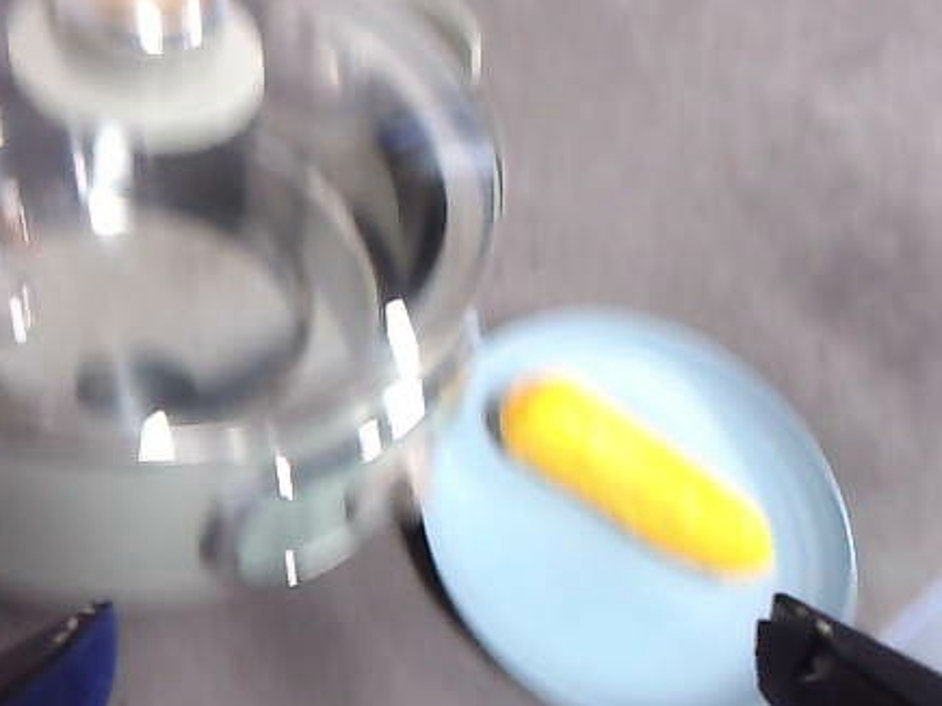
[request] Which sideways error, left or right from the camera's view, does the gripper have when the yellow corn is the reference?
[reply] left
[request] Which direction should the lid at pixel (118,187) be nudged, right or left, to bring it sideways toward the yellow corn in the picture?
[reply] right
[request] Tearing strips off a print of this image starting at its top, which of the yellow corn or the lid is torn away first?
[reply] the lid
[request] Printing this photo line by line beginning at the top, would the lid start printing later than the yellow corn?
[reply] no
